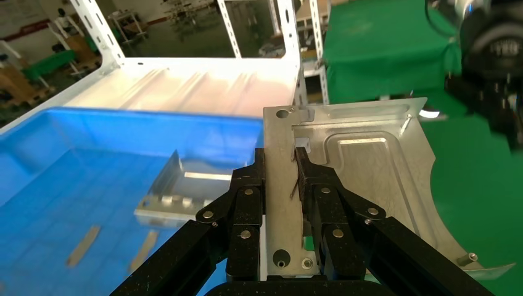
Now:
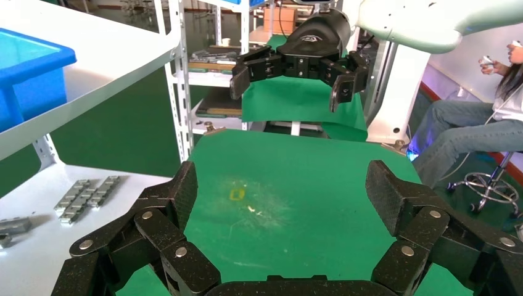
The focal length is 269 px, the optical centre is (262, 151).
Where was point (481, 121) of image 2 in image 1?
out of view
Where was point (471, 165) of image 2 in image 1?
out of view
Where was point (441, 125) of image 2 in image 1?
out of view
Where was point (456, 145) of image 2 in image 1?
out of view
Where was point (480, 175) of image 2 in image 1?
out of view
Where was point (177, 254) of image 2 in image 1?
on the gripper
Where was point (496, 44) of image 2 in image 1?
out of view
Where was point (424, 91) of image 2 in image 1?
out of view
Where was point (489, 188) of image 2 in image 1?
out of view
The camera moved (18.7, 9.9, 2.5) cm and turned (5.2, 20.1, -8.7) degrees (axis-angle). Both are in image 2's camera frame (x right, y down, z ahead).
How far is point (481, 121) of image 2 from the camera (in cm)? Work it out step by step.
Same point in image 1: out of view, so can't triangulate
Depth by eye ≈ 167.3 cm
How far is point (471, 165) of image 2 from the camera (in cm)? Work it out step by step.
Same point in image 1: out of view, so can't triangulate
Depth by eye ≈ 216.9 cm
